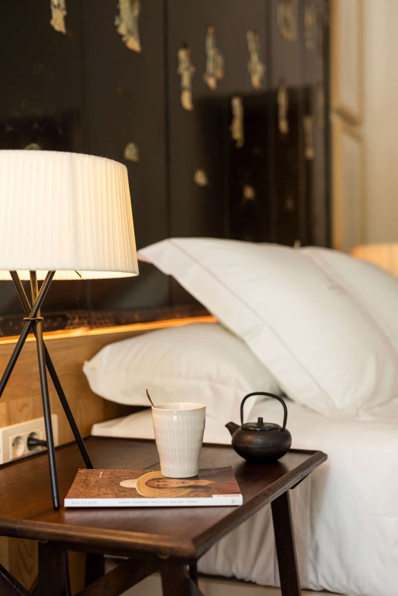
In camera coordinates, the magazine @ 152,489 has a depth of 1.64 m.
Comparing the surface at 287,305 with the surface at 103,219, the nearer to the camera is the surface at 103,219.
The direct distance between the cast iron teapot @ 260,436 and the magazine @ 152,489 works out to 0.25 m.
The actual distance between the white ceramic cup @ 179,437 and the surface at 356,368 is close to 0.59 m.
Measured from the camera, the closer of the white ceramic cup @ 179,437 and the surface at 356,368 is the white ceramic cup @ 179,437.
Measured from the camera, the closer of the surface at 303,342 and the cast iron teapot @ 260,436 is the cast iron teapot @ 260,436.
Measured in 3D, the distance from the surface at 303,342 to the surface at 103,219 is 0.68 m.
